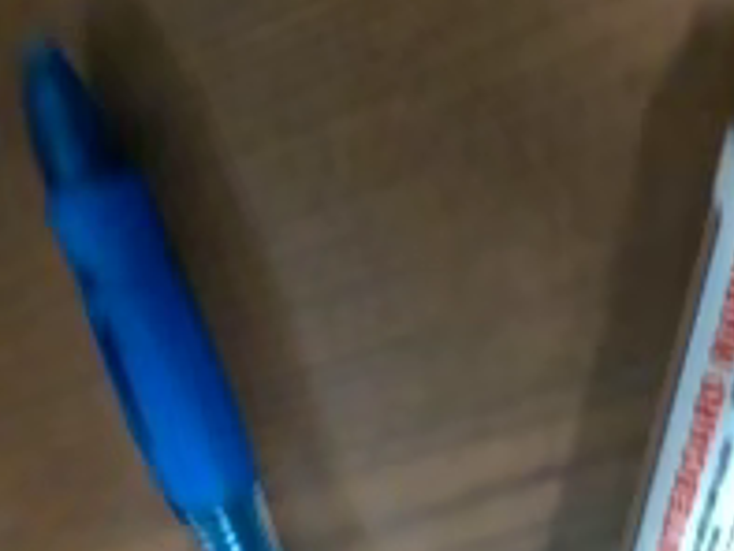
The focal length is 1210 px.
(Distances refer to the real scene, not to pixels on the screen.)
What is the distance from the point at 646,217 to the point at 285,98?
44mm

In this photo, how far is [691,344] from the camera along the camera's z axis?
0.121m

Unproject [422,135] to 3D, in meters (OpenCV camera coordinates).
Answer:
(0.007, -0.016, 0.139)

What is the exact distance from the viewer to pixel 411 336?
147 millimetres

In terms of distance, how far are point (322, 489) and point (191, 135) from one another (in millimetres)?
46

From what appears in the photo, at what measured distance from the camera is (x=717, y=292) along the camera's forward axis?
117 millimetres

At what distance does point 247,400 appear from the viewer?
0.157 m

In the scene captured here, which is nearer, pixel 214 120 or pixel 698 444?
pixel 698 444

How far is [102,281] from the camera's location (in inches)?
5.74

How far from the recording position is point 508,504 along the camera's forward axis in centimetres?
14.8

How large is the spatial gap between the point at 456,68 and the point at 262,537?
6.2 centimetres

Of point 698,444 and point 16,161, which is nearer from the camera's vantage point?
point 698,444

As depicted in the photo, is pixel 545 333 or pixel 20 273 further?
pixel 20 273

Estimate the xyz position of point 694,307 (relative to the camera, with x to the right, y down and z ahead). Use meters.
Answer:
(0.033, 0.003, 0.120)

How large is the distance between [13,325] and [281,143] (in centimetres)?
4.5

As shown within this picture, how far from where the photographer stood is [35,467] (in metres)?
0.171

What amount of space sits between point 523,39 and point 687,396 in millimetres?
43

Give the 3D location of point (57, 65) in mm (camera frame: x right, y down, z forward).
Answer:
(-34, -24, 145)

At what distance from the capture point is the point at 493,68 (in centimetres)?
13.3

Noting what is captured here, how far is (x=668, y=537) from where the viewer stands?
0.126 metres
